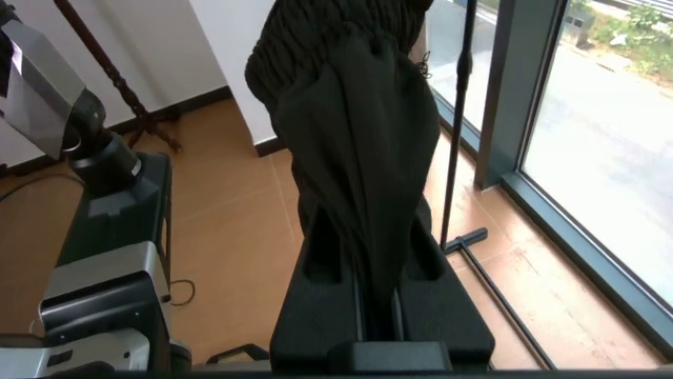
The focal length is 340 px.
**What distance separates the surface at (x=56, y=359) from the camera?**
about 38.3cm

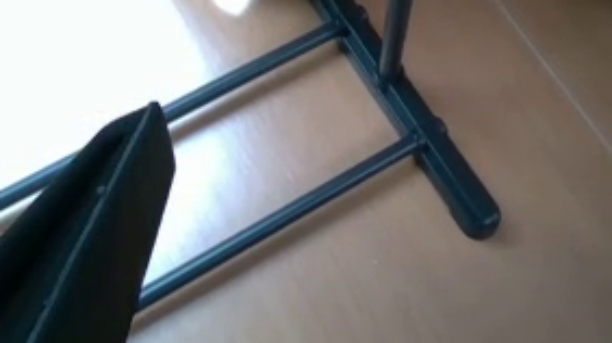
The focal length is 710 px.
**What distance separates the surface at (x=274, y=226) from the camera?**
about 74.3cm

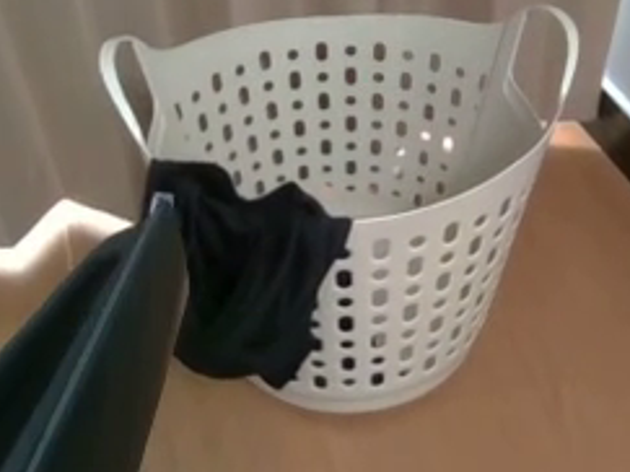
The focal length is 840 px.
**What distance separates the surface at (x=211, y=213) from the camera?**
about 71.8cm

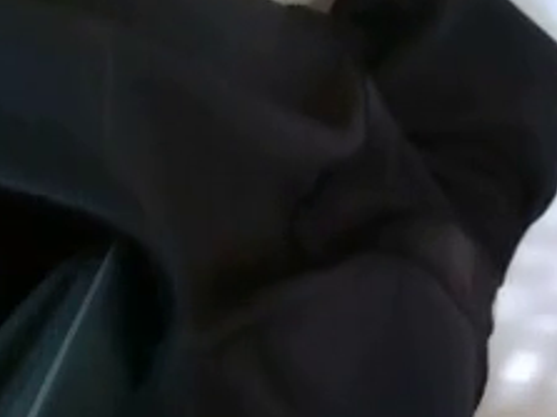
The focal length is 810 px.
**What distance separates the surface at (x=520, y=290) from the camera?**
about 43.9cm

